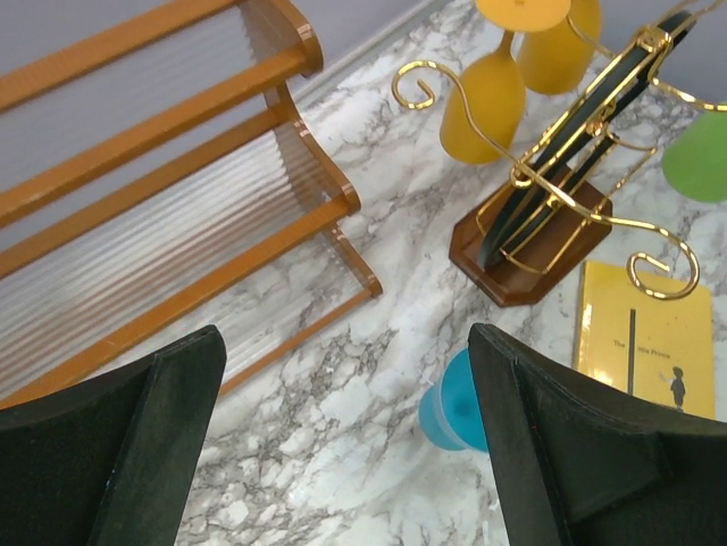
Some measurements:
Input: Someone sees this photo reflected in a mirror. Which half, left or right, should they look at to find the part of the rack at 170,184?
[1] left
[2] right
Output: 2
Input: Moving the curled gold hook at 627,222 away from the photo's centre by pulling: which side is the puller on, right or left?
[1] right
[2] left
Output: 1
